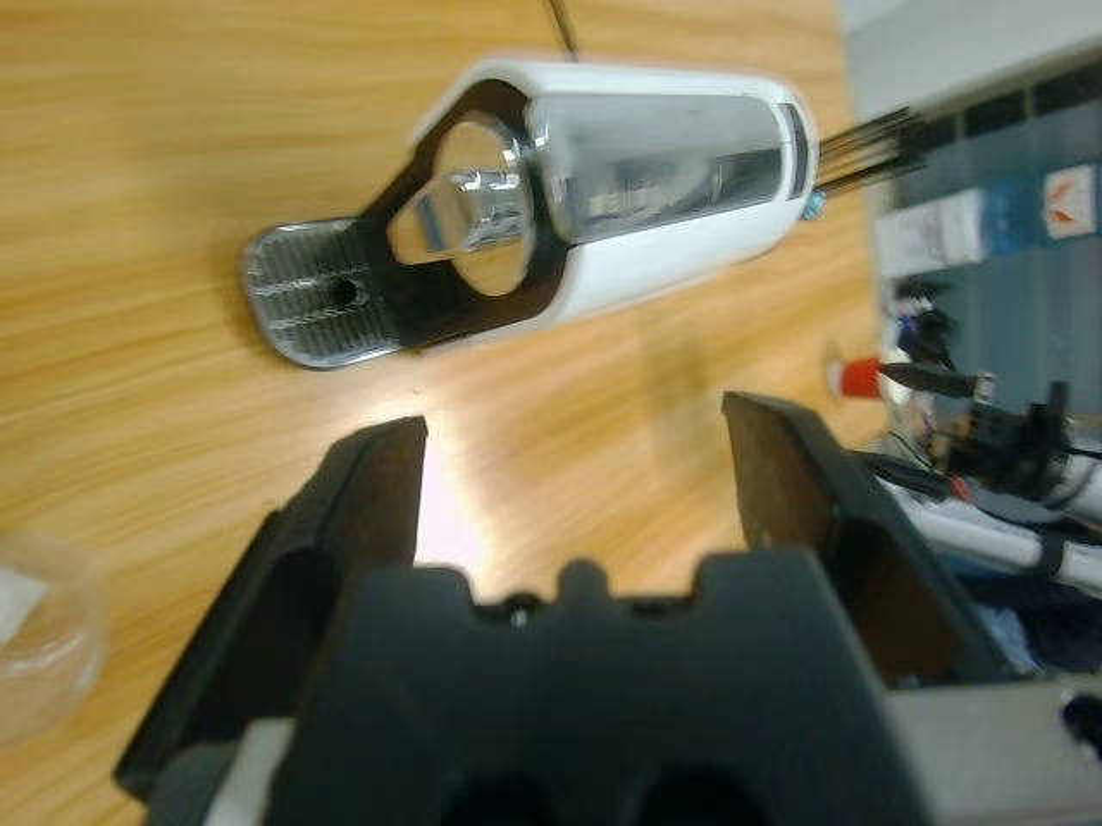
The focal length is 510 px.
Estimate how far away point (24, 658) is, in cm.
24.9
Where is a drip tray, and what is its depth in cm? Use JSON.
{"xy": [319, 314], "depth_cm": 31.0}
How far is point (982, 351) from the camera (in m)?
2.353
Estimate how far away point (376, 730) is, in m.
0.044
